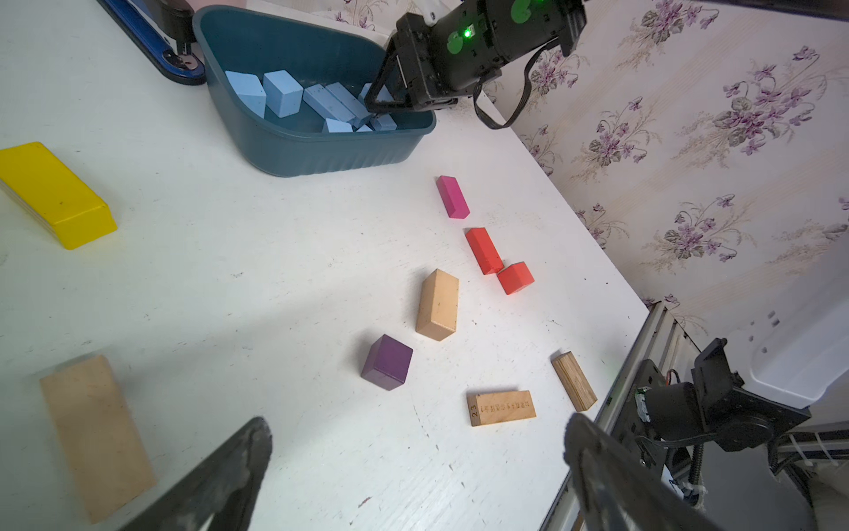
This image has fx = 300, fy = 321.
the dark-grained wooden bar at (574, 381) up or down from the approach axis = down
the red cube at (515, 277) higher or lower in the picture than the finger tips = higher
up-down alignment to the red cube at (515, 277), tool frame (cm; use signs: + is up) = -10.2
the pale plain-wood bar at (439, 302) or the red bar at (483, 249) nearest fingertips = pale plain-wood bar
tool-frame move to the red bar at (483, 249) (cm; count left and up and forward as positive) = (-8.5, -7.6, 29.4)
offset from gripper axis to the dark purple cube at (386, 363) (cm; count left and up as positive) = (2.7, -8.7)
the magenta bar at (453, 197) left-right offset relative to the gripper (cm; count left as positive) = -4.6
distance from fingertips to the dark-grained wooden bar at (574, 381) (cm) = 33.3
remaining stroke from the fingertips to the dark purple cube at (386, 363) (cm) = 11.5
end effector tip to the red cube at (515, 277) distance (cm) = 31.4
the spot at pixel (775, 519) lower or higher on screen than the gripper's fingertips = lower
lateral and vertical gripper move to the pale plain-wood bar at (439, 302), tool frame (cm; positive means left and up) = (-1.9, -7.8)
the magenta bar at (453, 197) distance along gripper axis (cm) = 34.6
